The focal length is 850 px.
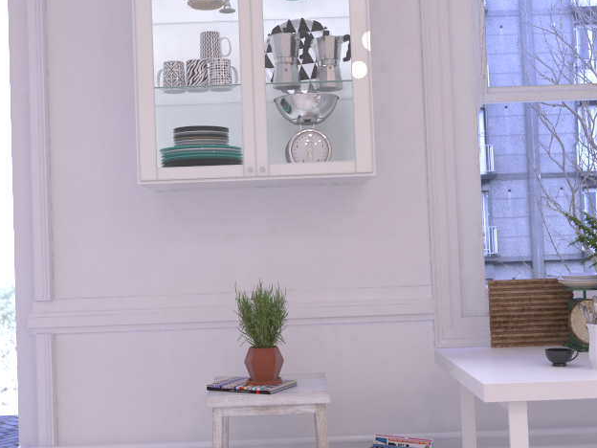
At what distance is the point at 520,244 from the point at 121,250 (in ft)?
13.7

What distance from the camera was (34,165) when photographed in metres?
3.27

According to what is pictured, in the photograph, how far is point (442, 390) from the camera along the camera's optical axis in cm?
331

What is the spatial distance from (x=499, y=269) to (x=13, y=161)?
4.34m

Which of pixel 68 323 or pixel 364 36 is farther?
pixel 68 323

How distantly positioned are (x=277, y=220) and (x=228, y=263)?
0.84ft

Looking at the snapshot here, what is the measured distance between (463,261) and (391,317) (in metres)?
0.36

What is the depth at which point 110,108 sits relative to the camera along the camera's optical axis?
330 cm

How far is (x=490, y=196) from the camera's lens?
6688 millimetres

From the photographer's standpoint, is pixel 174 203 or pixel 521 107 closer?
pixel 174 203

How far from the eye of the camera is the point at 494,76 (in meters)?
3.49

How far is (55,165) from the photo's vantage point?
330 centimetres

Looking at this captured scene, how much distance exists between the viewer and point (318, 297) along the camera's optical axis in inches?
130

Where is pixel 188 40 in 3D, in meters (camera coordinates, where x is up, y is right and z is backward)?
(0.63, -0.38, -2.92)

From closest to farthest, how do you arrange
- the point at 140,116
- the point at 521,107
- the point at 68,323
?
the point at 140,116 → the point at 68,323 → the point at 521,107

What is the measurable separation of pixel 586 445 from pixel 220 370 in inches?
56.0

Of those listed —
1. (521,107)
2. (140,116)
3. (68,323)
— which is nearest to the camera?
(140,116)

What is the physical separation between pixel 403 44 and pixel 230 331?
1.31 metres

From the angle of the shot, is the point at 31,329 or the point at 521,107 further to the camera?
the point at 521,107

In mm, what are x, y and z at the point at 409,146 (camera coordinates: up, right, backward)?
(302, 436, -3325)

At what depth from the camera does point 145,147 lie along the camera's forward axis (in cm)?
291

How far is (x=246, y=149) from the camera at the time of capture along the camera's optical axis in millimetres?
2915

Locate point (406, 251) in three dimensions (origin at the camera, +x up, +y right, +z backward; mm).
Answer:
(-106, 419, -3316)
